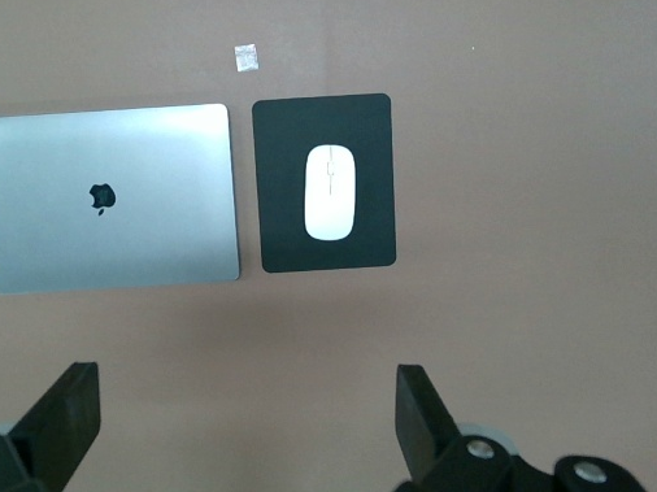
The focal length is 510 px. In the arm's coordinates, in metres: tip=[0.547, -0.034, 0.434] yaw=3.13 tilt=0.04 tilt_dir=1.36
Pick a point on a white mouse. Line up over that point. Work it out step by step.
White mouse: pixel (330, 164)
Where the gripper would land: (275, 190)
Offset right in the picture ~ 0.067 m
Offset up in the picture ~ 0.030 m
Picture right, in the arm's axes = (cos(yaw), sin(yaw)) = (cos(3.13), sin(3.13)) = (-1.000, 0.012)
Picture up, in the arm's axes = (-sin(yaw), cos(yaw)) = (-0.012, -1.000)
Move = offset right * picture right + offset up * picture up = 0.067 * (-1.000, 0.012) + 0.030 * (-0.012, -1.000) = (-0.067, -0.029) m
New position = tip + move = (0.547, -0.034) + (-0.067, -0.029) = (0.480, -0.063) m
Distance to move = sqrt((-0.067)**2 + (-0.029)**2) = 0.073 m
Lined up already (within 0.02 m)? 0.073 >= 0.02, so no
